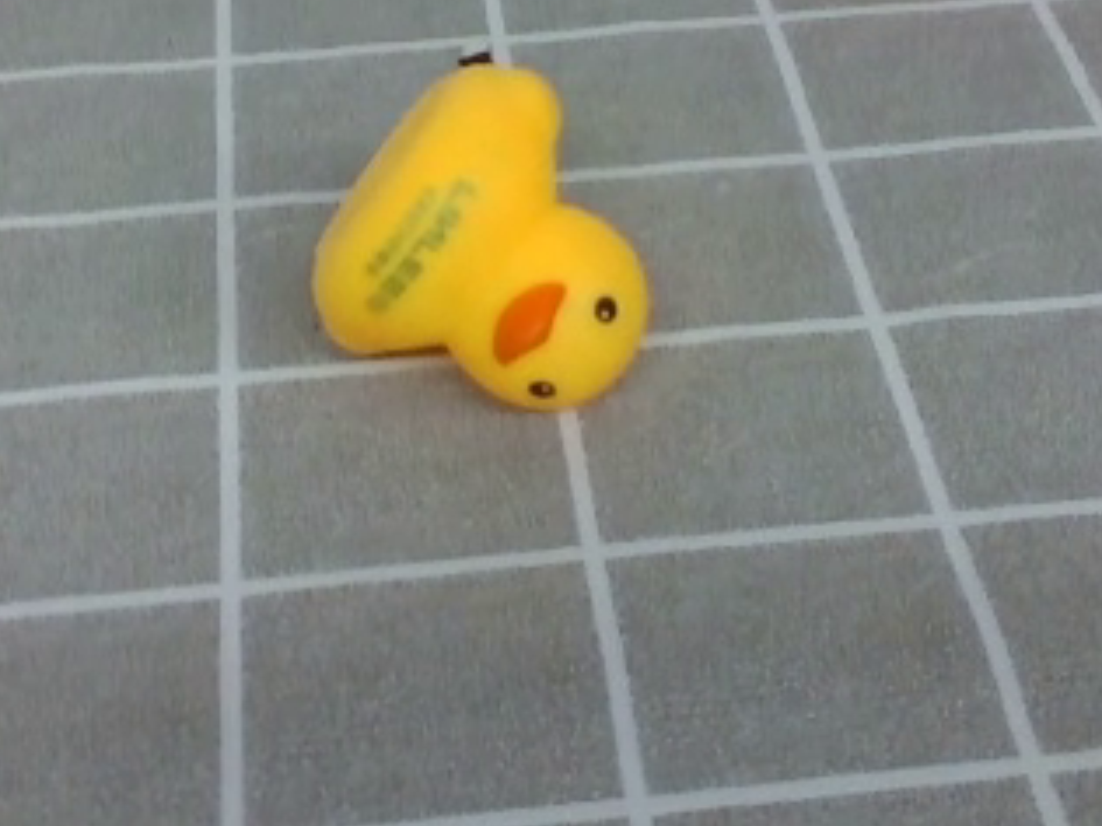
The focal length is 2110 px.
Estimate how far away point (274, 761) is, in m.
0.265
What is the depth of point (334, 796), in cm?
26.1
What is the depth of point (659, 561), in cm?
28.8
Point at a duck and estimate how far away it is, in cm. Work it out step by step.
Location: (456, 250)
Edges: (355, 185), (645, 278)
Size in the image = √((645 − 355)² + (278 − 185)²) = 305 px
Real size ≈ 4.3 cm
Distance = focal length × real size ÷ size in the image = 2110 × 4.3 ÷ 305 = 29.7 cm
